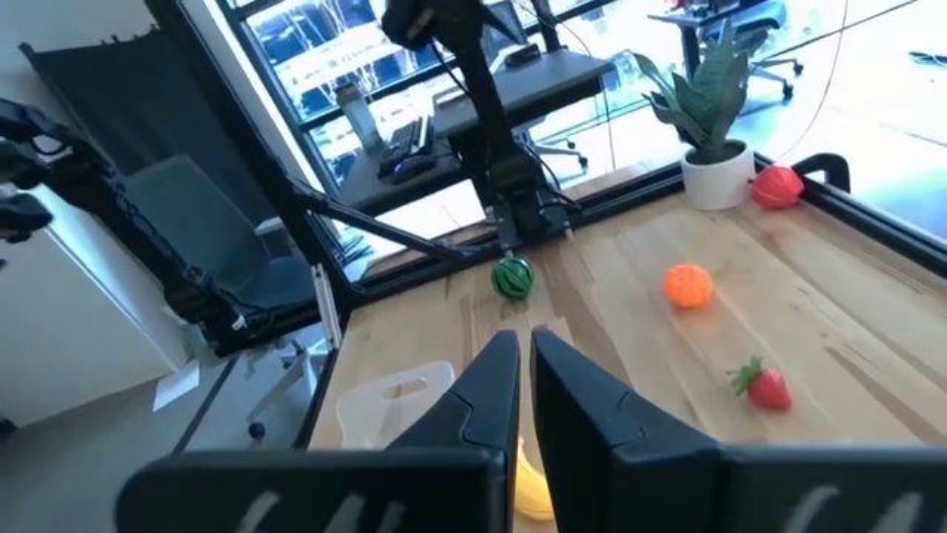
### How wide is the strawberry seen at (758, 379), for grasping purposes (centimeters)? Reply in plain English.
Width-wise, the strawberry seen at (758, 379) comes in at 3.4 cm.

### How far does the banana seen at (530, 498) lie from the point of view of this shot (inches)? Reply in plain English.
The banana seen at (530, 498) has a depth from the camera of 16.4 in.

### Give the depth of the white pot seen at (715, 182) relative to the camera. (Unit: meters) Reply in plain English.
The white pot seen at (715, 182) sits 0.693 m from the camera.

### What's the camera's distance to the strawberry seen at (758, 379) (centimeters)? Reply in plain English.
Along the camera's viewing axis, the strawberry seen at (758, 379) is 42.6 cm out.

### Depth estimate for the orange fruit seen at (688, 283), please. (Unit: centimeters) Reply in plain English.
In camera coordinates, the orange fruit seen at (688, 283) has a depth of 55.4 cm.

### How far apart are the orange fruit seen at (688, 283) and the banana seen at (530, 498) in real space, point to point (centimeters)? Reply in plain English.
The direct distance between the orange fruit seen at (688, 283) and the banana seen at (530, 498) works out to 30.2 cm.

